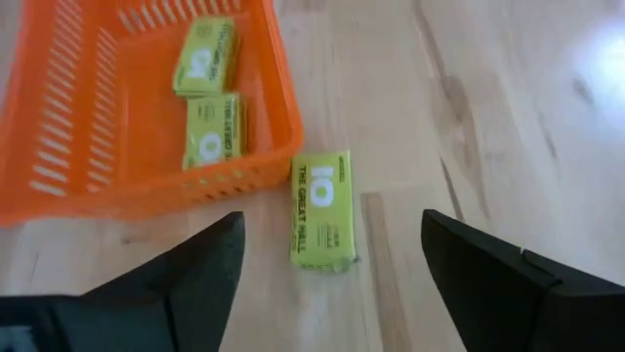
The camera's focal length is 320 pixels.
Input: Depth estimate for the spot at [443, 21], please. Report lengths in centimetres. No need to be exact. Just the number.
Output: 20
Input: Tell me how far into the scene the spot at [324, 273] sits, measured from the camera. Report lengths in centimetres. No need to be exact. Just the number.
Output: 15
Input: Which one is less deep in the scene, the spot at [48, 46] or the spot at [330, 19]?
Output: spot at [48, 46]
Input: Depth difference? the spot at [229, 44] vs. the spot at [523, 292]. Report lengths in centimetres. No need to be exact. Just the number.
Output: 12
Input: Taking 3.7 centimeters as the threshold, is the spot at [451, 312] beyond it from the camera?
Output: yes
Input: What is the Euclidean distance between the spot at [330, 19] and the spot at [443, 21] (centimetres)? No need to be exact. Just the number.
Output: 7
